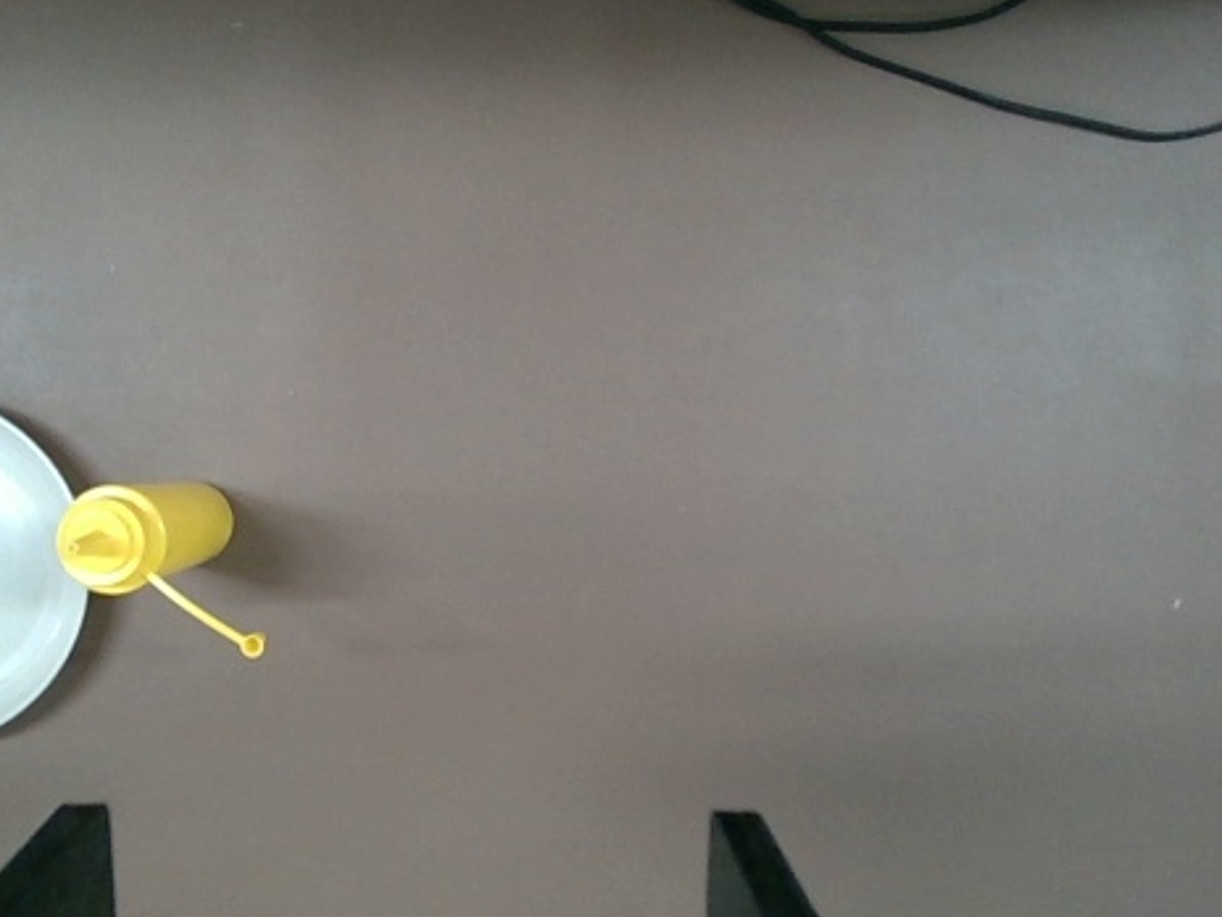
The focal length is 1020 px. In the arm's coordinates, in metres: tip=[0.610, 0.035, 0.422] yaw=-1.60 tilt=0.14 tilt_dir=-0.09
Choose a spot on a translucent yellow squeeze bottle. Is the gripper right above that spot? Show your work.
Translucent yellow squeeze bottle: at (125, 536)
Going straight down, the gripper lands at: (455, 581)
Error right in the image ≈ -0.139 m
Error up in the image ≈ 0.036 m
Image right, in the arm's axes = (cos(yaw), sin(yaw)) = (cos(-1.60), sin(-1.60)) = (-0.029, -1.000)
Image up, in the arm's axes = (-sin(yaw), cos(yaw)) = (1.000, -0.029)
Move = error right × image right + error up × image up = -0.139 × (-0.029, -1.000) + 0.036 × (1.000, -0.029) = (0.040, 0.138) m
Target = tip + move = (0.610, 0.035) + (0.040, 0.138) = (0.650, 0.173) m
Distance to move = √(0.040² + 0.138²) = 0.144 m
Lined up (within 0.02 m)? 0.144 ≥ 0.02, so no
